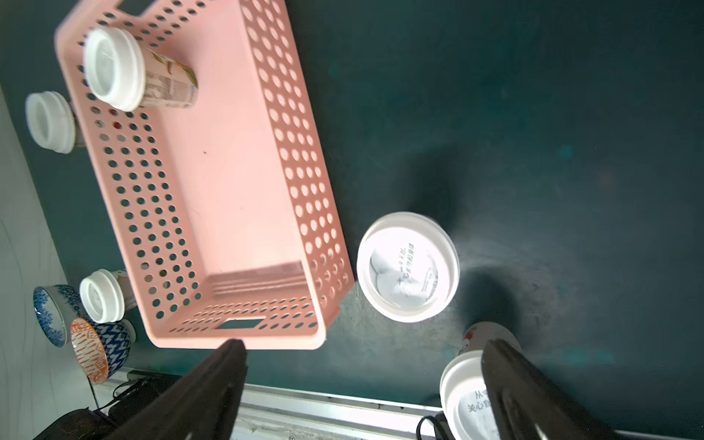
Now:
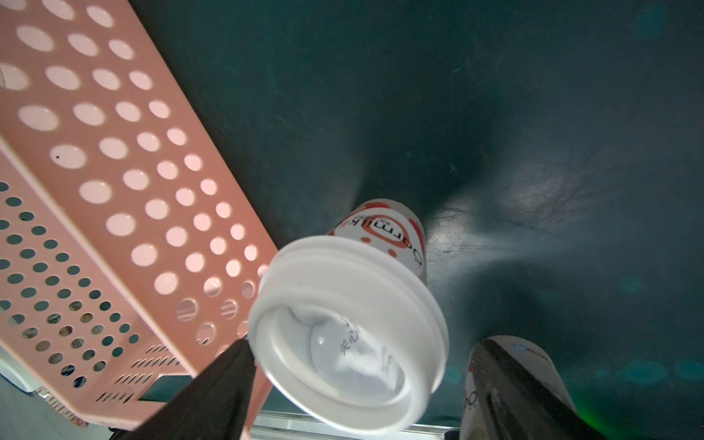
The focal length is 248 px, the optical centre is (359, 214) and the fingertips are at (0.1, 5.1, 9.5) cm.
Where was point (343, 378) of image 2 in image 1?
[396, 297]
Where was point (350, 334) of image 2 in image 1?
[403, 275]
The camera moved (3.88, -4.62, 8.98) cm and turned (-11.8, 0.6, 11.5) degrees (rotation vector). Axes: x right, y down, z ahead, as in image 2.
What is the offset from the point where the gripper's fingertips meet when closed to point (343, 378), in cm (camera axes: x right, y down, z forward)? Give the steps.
Same point in image 1: (396, 297)
Lens distortion: small
With the camera's turn undone = (396, 297) rotated by (11.8, -0.6, -11.5) degrees = (402, 235)
Disparity in y = 235 − 378 = -143 px
Pixels from centre = 235 − 214 = 21 px
Depth = (focal length × move down − pixels from centre × move ahead) / disparity = (248 × (-4.62) − 21 × 8.98) / (-143) = (-1145.76 − 188.58) / (-143) = -1334.34 / (-143) = 9.3 cm
Right of the camera ≈ -0.6 cm
Down from the camera ≈ 5.8 cm
From the fingertips = (right, down, depth) − fingertips = (-0.6, 5.8, 9.3) − (0.1, 5.1, 9.5) = (-0.7, 0.7, -0.2) cm
Is that point where the fingertips would close? yes
